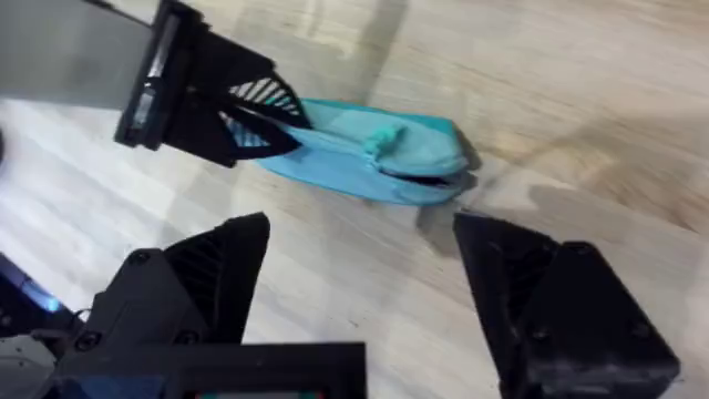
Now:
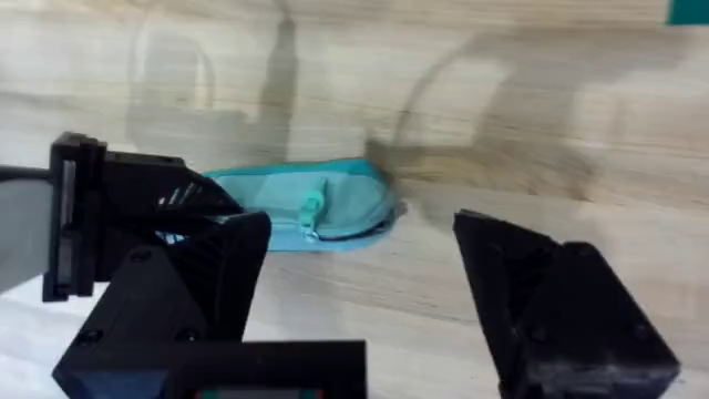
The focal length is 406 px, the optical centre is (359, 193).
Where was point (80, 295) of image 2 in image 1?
[146, 147]
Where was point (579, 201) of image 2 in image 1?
[678, 226]
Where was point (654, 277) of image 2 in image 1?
out of view
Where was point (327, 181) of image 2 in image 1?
[405, 126]
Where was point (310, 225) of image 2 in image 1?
[373, 153]
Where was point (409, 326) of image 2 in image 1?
[441, 309]
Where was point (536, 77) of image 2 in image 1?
[667, 73]
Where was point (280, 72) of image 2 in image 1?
[388, 15]
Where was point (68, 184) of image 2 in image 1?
[166, 37]
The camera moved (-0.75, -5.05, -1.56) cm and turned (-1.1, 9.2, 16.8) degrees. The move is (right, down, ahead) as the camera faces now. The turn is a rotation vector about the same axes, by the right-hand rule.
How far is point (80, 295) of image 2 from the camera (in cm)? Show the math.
Same point in image 1: (146, 147)
Lens distortion: small
Corrected for the turn = (146, 147) rotated by (1.1, -9.2, -16.8) degrees = (49, 215)
Disparity in y = 215 − 295 = -80 px
Pixels from centre = 215 − 193 = 22 px
Depth = (focal length × move down − pixels from centre × move ahead) / disparity = (406 × (-5.05) − 22 × (-1.56)) / (-80) = (-2050.3 − (-34.32)) / (-80) = -2015.98 / (-80) = 25.2 cm
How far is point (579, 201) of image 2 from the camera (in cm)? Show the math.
Same point in image 1: (678, 226)
Lens distortion: small
Corrected for the turn = (678, 226) rotated by (1.1, -9.2, -16.8) degrees = (580, 140)
Disparity in y = 140 − 201 = -61 px
Pixels from centre = 140 − 193 = -53 px
Depth = (focal length × move down − pixels from centre × move ahead) / disparity = (406 × (-5.05) − (-53) × (-1.56)) / (-61) = (-2050.3 − 82.68) / (-61) = -2132.98 / (-61) = 35.0 cm
